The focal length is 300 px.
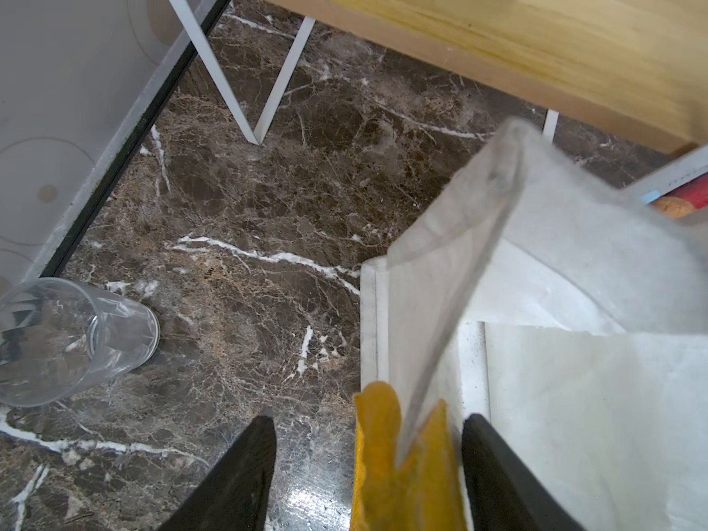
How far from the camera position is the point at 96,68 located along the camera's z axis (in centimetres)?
30.2

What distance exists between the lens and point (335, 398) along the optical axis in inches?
10.35

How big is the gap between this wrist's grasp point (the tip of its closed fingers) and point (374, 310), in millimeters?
182

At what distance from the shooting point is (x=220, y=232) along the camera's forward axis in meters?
0.288

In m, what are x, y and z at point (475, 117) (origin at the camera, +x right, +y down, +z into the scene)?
(0.133, -0.150, 0.318)

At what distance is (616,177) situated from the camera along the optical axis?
309 mm

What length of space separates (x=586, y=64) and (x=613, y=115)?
2.7 cm

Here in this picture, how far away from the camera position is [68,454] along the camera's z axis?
25.1 cm

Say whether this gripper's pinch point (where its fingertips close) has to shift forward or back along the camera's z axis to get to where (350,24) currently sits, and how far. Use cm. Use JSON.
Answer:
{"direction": "forward", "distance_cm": 5.3}

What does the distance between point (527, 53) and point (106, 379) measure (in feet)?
1.061

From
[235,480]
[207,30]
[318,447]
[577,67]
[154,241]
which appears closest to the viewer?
[235,480]

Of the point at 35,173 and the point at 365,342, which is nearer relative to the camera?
the point at 365,342

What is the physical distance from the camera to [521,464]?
7.1cm

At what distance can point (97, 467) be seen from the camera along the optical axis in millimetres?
250

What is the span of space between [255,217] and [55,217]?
21.9cm

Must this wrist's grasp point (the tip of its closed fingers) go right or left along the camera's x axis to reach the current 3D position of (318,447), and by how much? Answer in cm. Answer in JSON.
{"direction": "left", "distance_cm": 3.3}

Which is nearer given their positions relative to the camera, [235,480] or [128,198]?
[235,480]

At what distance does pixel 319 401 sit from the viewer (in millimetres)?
262

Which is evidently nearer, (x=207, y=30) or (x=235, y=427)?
(x=235, y=427)

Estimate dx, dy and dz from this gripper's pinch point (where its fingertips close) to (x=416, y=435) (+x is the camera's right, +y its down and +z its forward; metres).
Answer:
(0.015, -0.006, -0.010)

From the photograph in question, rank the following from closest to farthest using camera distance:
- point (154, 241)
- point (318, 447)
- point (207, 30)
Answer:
point (318, 447)
point (154, 241)
point (207, 30)

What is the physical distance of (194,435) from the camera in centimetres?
25.5

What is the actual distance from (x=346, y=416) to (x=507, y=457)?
0.681 feet

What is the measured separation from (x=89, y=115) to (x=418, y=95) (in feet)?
1.122

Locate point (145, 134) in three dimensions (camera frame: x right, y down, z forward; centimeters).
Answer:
(-20.9, -12.3, 30.7)

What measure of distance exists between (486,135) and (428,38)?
208 mm

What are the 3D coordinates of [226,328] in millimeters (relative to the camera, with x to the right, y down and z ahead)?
(-114, 53, 271)
